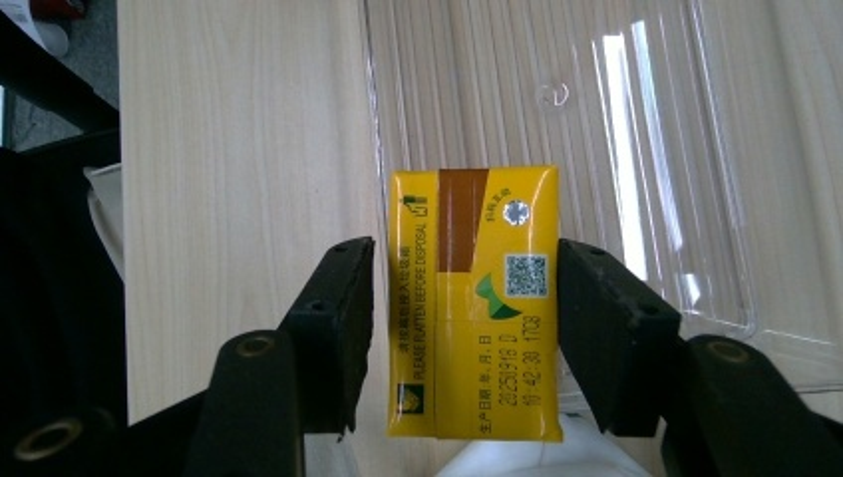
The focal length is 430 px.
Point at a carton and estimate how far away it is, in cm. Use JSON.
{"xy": [476, 299], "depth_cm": 8.5}
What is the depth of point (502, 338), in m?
0.08
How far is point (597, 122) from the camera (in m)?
0.21
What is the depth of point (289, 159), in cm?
22.9
